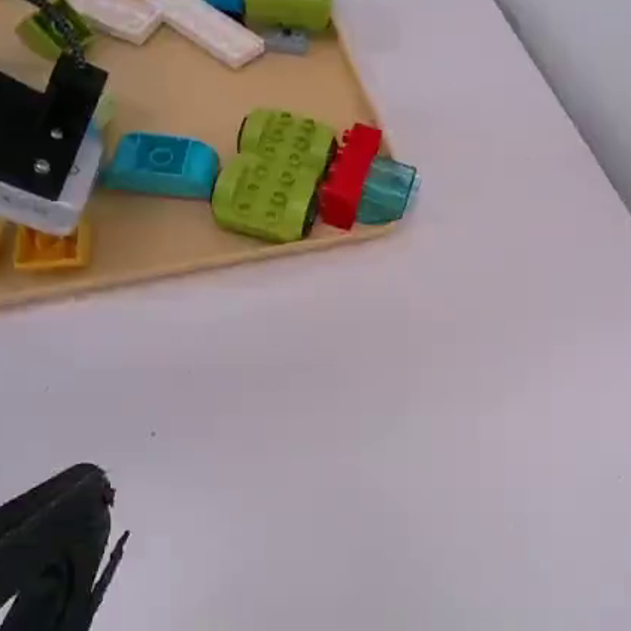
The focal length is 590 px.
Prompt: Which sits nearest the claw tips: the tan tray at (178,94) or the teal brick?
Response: The teal brick.

